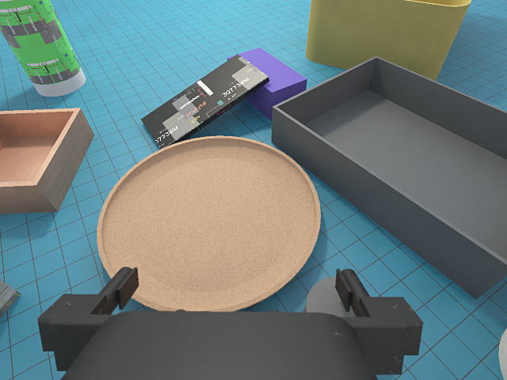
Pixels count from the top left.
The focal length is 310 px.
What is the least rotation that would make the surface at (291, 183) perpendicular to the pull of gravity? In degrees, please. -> About 20°.
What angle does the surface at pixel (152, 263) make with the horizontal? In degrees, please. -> About 0°.
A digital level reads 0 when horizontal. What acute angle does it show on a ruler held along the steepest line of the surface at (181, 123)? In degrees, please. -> About 17°.
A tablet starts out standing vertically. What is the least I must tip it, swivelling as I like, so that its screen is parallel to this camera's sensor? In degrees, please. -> About 49°.
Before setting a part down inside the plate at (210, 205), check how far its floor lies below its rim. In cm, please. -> About 1.0 centimetres.
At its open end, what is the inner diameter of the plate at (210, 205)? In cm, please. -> About 15.3 centimetres.
